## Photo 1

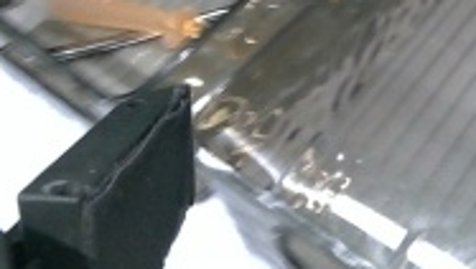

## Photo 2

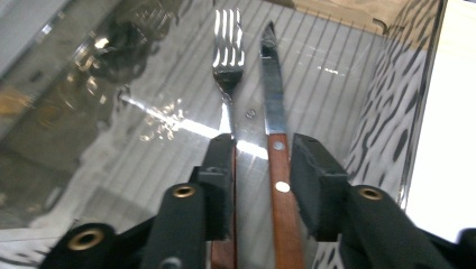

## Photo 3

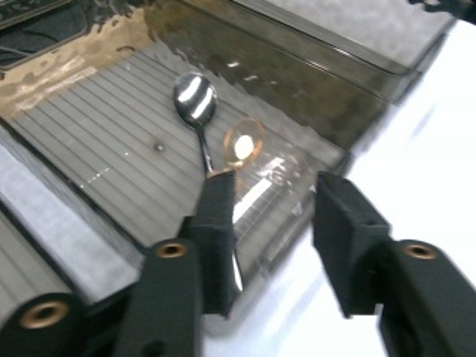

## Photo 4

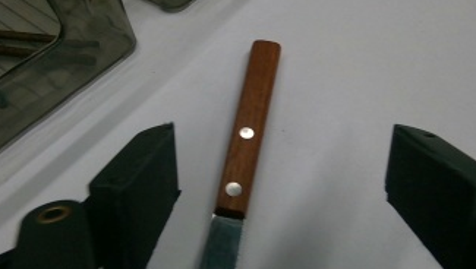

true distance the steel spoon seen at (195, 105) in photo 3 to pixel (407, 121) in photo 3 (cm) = 19
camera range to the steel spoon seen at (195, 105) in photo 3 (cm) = 27
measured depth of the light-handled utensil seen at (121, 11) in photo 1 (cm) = 29
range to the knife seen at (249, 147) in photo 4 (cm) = 14
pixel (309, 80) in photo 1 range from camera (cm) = 21
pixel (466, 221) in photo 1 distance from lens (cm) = 20
